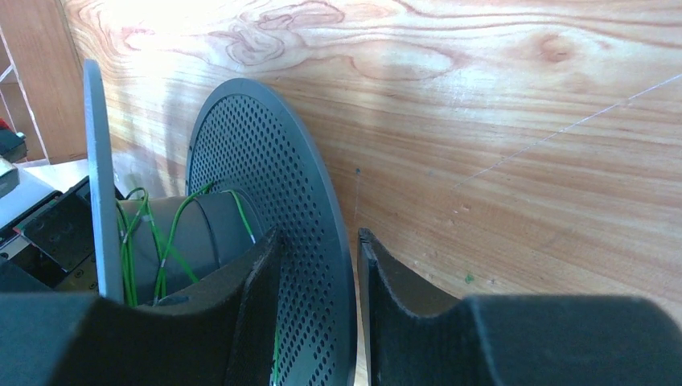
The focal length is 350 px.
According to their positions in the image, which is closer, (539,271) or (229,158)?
(539,271)

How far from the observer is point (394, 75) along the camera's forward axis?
0.138m

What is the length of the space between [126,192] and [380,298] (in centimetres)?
35.3

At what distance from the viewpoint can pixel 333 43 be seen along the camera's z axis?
0.151 m

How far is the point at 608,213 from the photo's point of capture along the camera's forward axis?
0.353ft

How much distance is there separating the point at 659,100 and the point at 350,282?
108mm

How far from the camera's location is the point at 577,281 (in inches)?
4.67

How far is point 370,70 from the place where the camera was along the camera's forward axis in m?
0.144

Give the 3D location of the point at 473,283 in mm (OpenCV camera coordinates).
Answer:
(56, 38, 143)

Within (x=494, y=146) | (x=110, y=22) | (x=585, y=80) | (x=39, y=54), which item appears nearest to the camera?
(x=585, y=80)

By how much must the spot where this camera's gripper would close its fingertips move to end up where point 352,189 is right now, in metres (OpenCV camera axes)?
(0.013, -0.020, 0.019)

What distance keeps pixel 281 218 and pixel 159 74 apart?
0.165 m

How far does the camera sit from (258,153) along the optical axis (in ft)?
0.540

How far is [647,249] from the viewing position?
0.104m

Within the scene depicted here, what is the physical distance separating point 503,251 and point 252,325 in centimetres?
9.9

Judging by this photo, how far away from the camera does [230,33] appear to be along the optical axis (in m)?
0.190

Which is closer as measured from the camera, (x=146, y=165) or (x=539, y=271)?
(x=539, y=271)

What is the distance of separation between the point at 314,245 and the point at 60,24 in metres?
0.350

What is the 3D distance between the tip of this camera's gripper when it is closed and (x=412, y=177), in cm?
4.5

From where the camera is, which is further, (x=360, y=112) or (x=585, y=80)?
(x=360, y=112)

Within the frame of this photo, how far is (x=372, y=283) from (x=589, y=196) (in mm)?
78

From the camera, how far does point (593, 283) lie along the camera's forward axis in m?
0.116

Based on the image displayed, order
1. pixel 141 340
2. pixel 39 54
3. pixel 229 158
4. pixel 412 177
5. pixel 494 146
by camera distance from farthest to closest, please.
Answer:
pixel 39 54 → pixel 229 158 → pixel 412 177 → pixel 494 146 → pixel 141 340

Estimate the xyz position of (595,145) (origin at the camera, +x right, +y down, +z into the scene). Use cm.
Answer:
(7.9, -1.4, 10.5)

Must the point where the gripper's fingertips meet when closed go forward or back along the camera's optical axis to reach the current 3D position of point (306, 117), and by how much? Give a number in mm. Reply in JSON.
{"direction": "forward", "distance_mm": 24}

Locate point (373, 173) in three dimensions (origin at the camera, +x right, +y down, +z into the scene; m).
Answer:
(0.016, -0.008, 0.158)

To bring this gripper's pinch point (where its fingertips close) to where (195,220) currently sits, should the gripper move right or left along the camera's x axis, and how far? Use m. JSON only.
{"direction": "left", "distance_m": 0.065}
